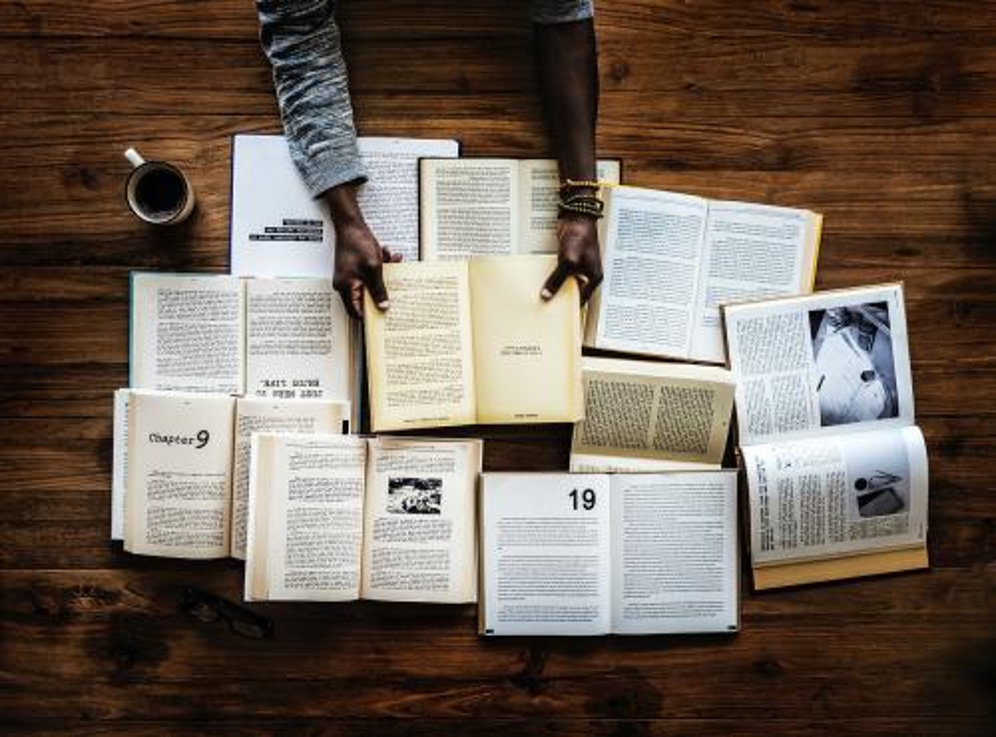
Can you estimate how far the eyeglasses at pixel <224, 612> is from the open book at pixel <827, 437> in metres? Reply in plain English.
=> In the real scene, the open book at pixel <827, 437> and the eyeglasses at pixel <224, 612> are separated by 0.77 m, point to point.
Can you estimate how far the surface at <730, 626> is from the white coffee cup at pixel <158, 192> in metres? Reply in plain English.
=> In the real scene, the white coffee cup at pixel <158, 192> and the surface at <730, 626> are separated by 0.88 m, point to point.
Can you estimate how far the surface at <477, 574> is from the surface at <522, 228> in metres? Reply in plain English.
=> In the real scene, the surface at <522, 228> and the surface at <477, 574> are separated by 0.43 m, point to point.
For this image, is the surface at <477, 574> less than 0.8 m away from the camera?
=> no
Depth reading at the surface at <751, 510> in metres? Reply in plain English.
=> Seen from the camera, the surface at <751, 510> lies at a depth of 1.72 m.
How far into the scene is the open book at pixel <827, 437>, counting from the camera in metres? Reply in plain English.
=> From where the picture was taken, the open book at pixel <827, 437> is about 1.73 m away.
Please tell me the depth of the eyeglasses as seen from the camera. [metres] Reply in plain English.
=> From the viewpoint of this photo, the eyeglasses is 1.72 m away.
